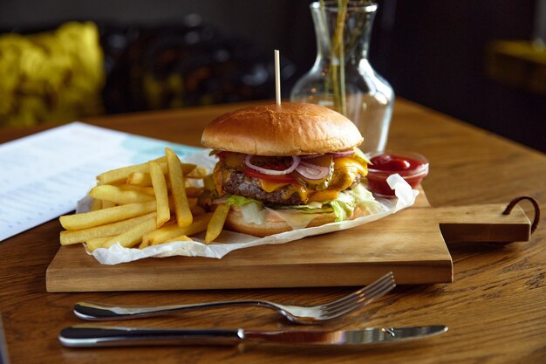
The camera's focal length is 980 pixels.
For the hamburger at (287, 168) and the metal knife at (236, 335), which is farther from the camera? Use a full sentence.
Of the two, the hamburger at (287, 168) and the metal knife at (236, 335), the farther is the hamburger.

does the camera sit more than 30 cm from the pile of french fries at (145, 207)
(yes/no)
yes

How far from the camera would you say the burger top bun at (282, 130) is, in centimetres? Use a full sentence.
The burger top bun at (282, 130) appears at a camera distance of 67.1 cm.

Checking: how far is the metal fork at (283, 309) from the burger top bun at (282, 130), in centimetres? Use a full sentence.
The segment joining the metal fork at (283, 309) and the burger top bun at (282, 130) has a length of 13.7 cm.

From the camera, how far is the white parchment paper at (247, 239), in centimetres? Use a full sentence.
From where the picture was taken, the white parchment paper at (247, 239) is about 68.2 cm away.

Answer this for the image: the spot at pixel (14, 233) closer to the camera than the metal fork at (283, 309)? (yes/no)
no

